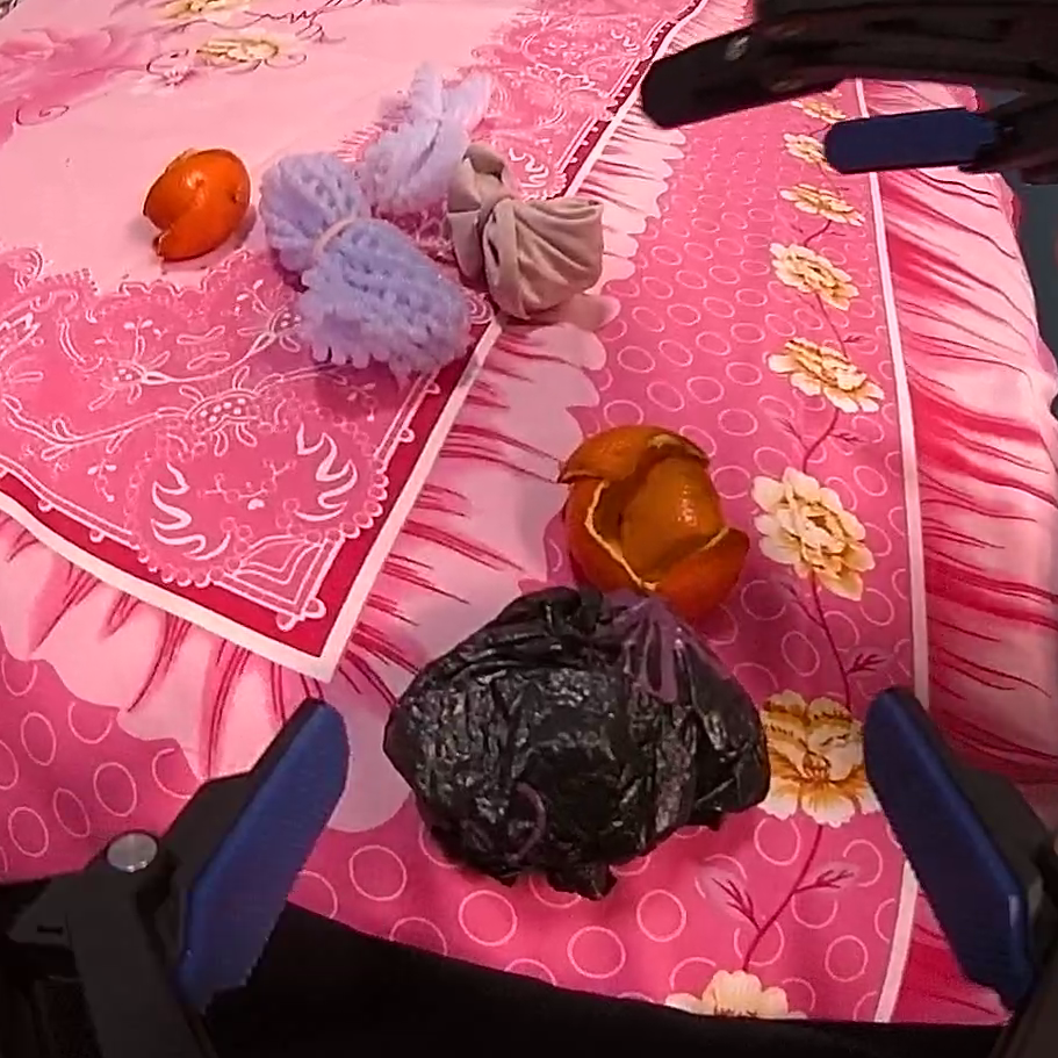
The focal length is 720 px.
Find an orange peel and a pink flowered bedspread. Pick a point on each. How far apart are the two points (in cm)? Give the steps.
Orange peel: at (657, 524), depth ≈ 20.7 cm
Pink flowered bedspread: at (24, 326), depth ≈ 22.6 cm
Difference across the image ≈ 27.9 cm
Depth difference = 22.6 - 20.7 = 1.9 cm
Straight-line distance = √(difference across the image² + depth difference²) = √(27.9² + 1.9²) = 28.0 cm
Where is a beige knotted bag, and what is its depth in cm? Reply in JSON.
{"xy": [530, 245], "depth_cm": 26.3}
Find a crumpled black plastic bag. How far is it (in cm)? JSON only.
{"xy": [576, 756], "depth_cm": 13.2}
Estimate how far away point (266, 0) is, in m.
0.488
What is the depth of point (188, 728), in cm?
16.2
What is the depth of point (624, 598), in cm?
17.2
